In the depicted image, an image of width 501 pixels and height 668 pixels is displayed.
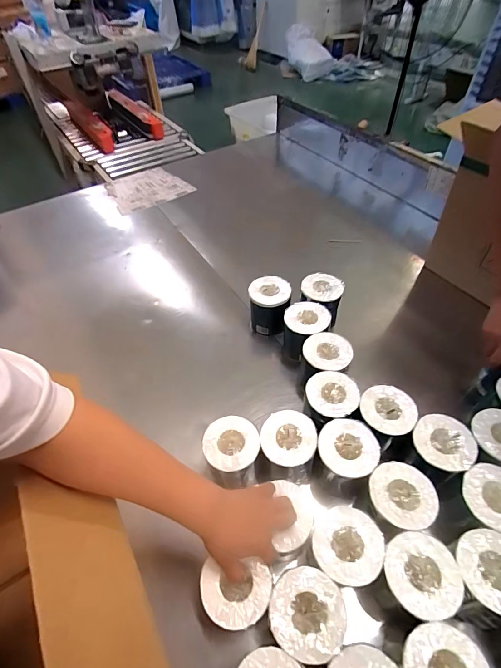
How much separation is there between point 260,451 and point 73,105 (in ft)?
7.890

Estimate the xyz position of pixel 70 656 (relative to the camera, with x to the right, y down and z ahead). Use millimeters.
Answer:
(-136, 243, 264)

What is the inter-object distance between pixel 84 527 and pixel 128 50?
213.4 centimetres

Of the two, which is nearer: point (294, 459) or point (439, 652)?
point (439, 652)

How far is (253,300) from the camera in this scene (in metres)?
0.783

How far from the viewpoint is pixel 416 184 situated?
1137 mm

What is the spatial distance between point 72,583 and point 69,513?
5.9cm

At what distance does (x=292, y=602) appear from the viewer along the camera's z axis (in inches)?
17.14

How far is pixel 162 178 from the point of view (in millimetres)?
1335

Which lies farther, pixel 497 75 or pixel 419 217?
pixel 497 75

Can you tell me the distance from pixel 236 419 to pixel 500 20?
236.5 centimetres

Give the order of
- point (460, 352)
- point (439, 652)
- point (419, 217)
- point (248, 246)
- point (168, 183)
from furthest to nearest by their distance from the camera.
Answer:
1. point (248, 246)
2. point (168, 183)
3. point (419, 217)
4. point (460, 352)
5. point (439, 652)

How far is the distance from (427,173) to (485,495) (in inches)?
37.82

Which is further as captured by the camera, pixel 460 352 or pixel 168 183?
pixel 168 183

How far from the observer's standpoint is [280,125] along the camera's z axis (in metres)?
1.523

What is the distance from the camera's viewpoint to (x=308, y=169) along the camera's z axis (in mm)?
1514

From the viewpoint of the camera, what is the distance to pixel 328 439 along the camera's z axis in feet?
1.844

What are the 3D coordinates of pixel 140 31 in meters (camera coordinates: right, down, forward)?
(-0.545, -1.505, 1.741)

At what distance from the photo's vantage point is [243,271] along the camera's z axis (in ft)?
5.073

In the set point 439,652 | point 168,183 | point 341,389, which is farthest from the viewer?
point 168,183

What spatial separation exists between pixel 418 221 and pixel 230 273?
0.776 m

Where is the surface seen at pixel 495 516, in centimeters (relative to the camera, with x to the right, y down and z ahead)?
(34.0, 25.3, 48.5)

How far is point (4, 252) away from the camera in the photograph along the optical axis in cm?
133.6
